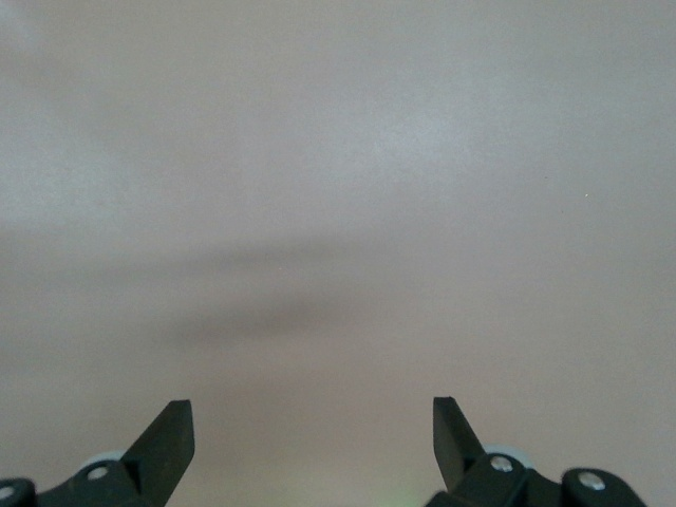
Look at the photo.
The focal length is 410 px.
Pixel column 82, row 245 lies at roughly 25 inches from the camera.
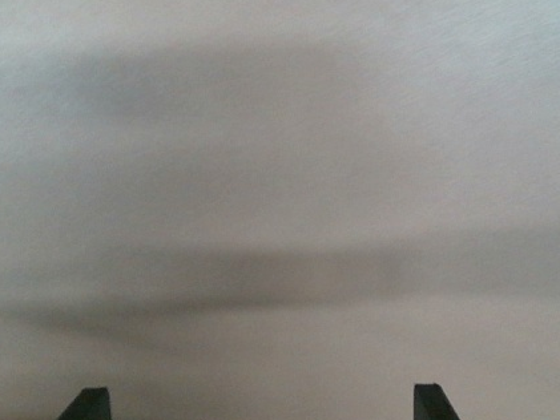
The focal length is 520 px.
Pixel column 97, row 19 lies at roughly 9 inches from the camera.
